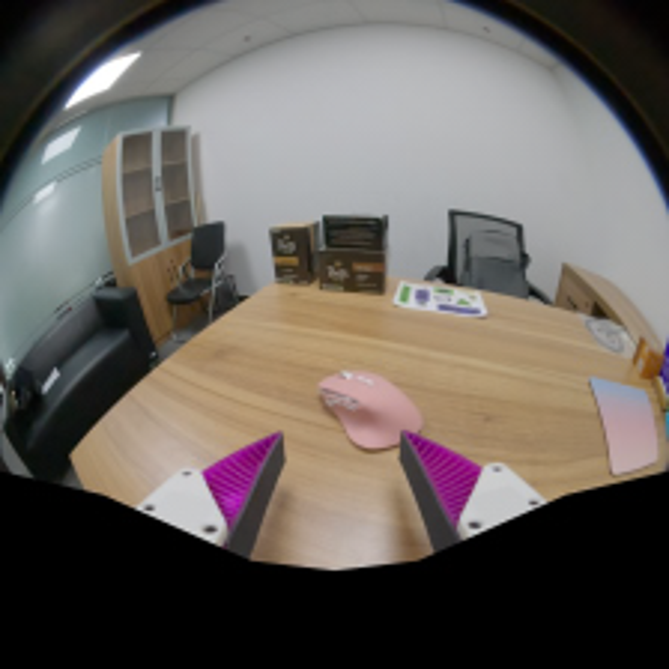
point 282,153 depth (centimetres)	158.6
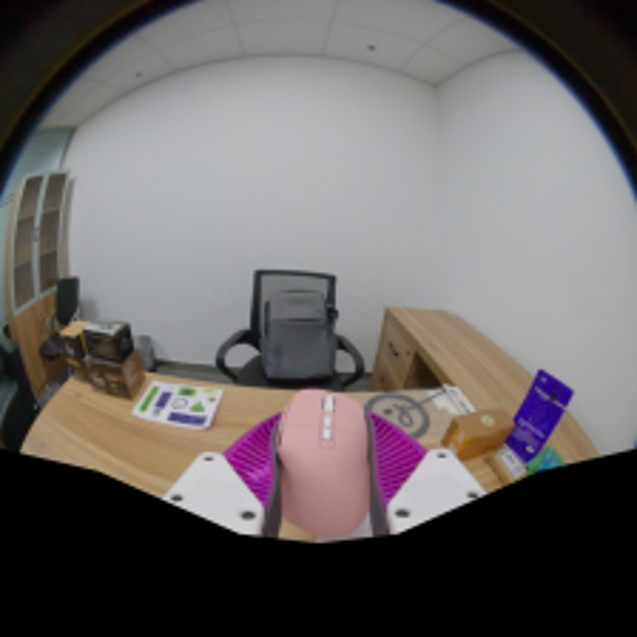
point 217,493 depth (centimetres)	6.4
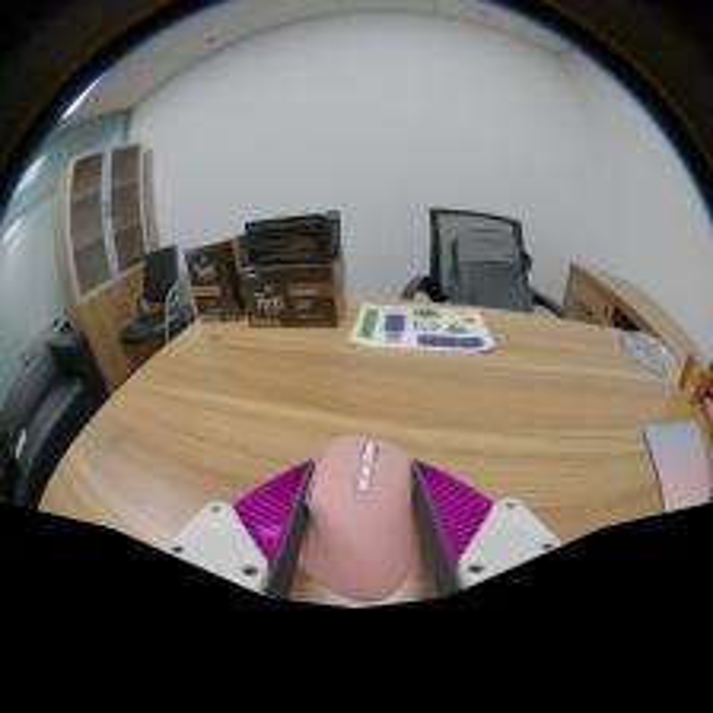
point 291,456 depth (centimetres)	22.3
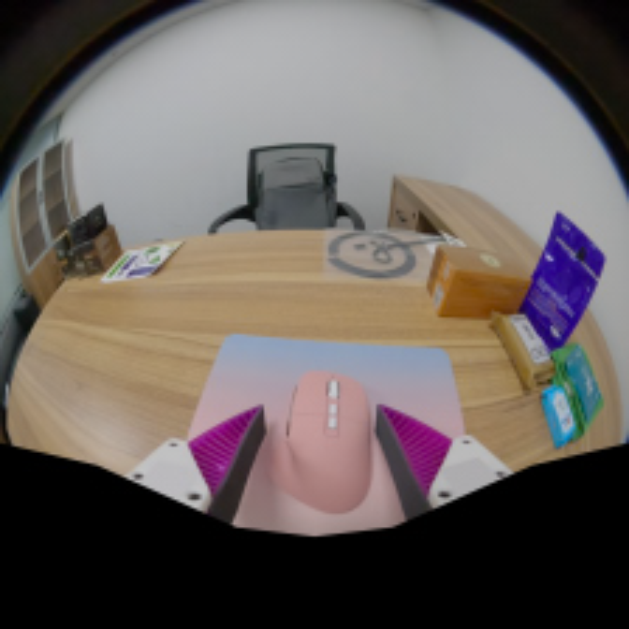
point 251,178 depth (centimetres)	102.3
